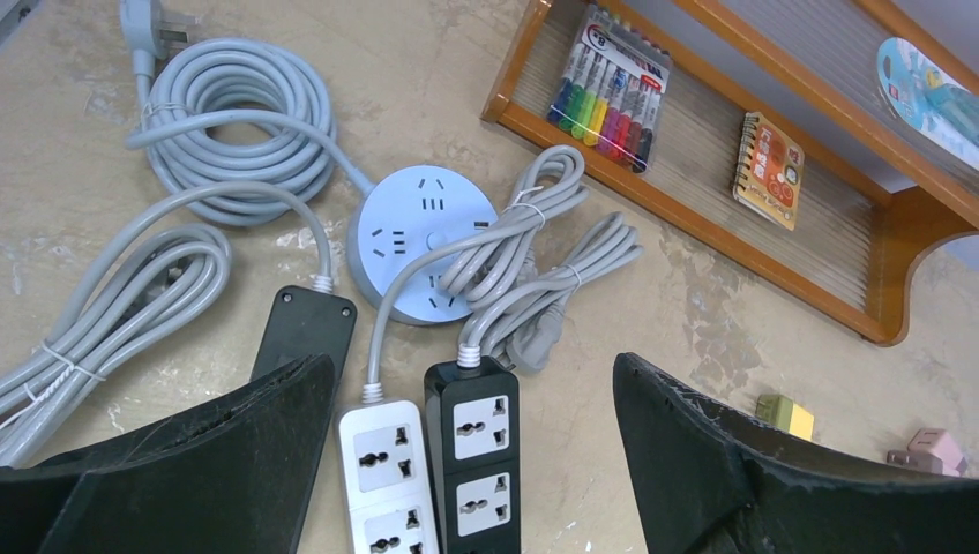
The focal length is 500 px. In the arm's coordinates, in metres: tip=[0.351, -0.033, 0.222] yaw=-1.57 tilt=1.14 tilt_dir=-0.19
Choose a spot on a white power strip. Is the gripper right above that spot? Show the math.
White power strip: pixel (379, 429)
Spot straight below the gripper: (373, 394)
Error right in the image: about 0.003 m
Error up in the image: about -0.021 m
Image right, in the arm's axes = (cos(yaw), sin(yaw)) = (cos(-1.57), sin(-1.57)) = (0.001, -1.000)
Image up, in the arm's axes = (-sin(yaw), cos(yaw)) = (1.000, 0.001)
Move = error right * image right + error up * image up = 0.003 * (0.001, -1.000) + (-0.021) * (1.000, 0.001) = (-0.021, -0.003) m
New position = tip + move = (0.351, -0.033) + (-0.021, -0.003) = (0.330, -0.036) m
Distance to move = sqrt((-0.021)^2 + (-0.003)^2) = 0.021 m
Lined up (within 0.02 m)? 0.021 >= 0.02, so no
